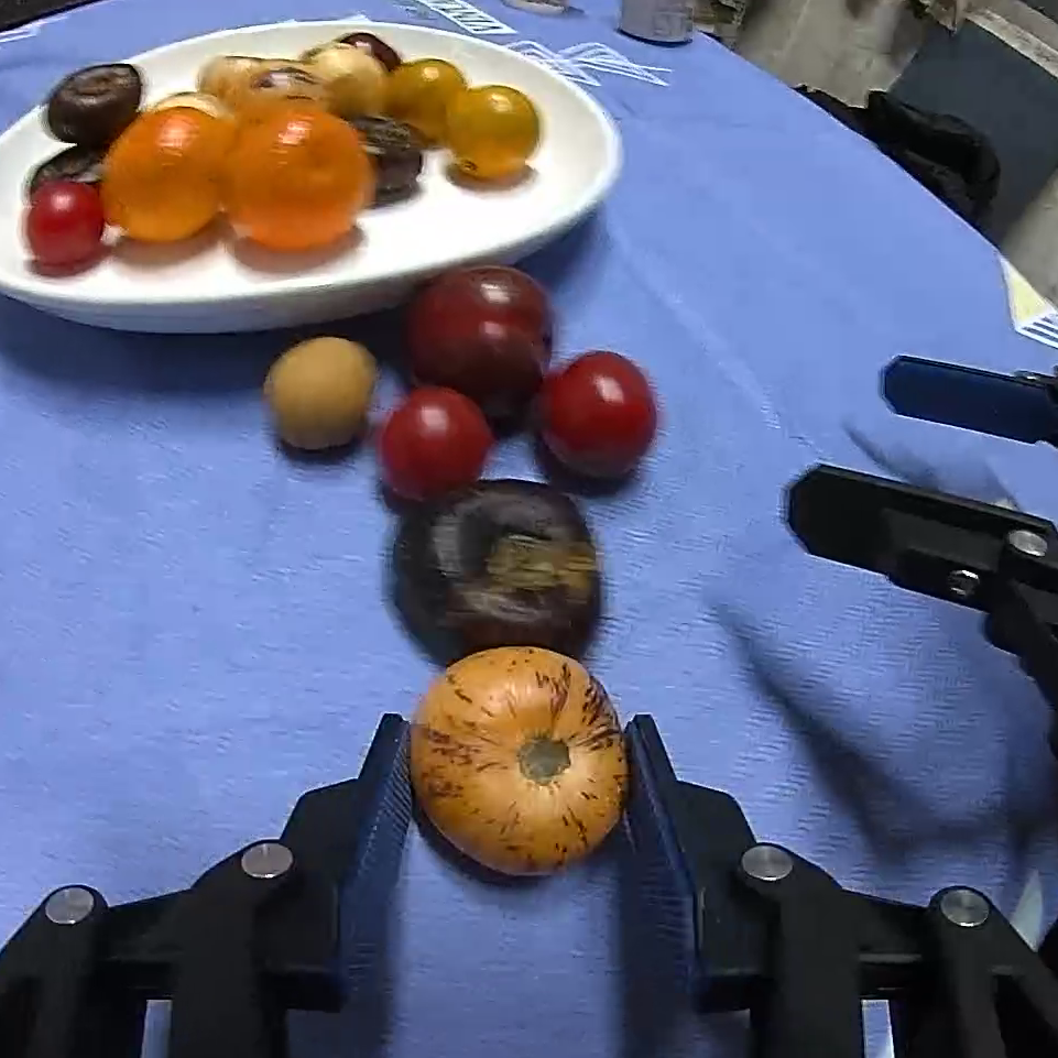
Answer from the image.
Would the horizontal pixel coordinate of the centre be larger than that of the white plate at <353, 277>?
Yes.
Where should a text box go to avoid covering the white plate at <353, 277>, right or left?
Right.
